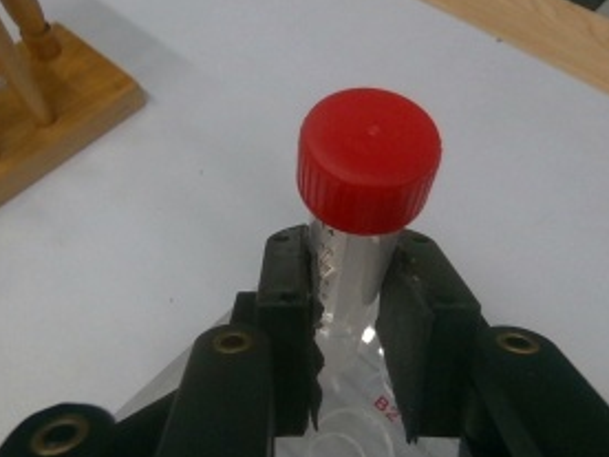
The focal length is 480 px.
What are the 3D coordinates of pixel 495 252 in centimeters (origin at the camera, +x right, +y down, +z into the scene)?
(8.1, 1.0, 20.5)

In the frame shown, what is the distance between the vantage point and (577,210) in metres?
0.217

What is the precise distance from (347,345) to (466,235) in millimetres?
131

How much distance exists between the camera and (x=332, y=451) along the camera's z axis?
0.161m

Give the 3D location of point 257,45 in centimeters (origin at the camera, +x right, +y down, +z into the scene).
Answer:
(-2.6, -10.1, 26.8)

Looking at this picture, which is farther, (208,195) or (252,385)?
(208,195)

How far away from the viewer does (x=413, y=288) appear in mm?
78

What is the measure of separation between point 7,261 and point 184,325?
81 mm

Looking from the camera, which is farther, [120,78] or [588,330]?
[120,78]

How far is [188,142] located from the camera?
9.11 inches

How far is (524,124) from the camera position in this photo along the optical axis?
0.243 metres

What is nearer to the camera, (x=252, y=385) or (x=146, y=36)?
(x=252, y=385)

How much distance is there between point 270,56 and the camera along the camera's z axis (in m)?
0.264

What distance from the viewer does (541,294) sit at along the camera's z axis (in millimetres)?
195

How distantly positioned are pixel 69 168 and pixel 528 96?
0.232 metres

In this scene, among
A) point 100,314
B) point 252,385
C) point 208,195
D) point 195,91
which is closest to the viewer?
point 252,385

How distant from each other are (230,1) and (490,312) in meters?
0.228

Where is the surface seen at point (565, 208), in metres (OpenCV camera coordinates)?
(0.118, -0.009, 0.217)

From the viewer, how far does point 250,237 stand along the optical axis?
20.5 cm

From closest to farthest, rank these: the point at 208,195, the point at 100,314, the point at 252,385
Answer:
the point at 252,385 → the point at 100,314 → the point at 208,195

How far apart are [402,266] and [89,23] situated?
0.875ft

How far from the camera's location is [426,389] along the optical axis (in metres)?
0.076

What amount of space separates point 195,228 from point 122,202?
0.036m
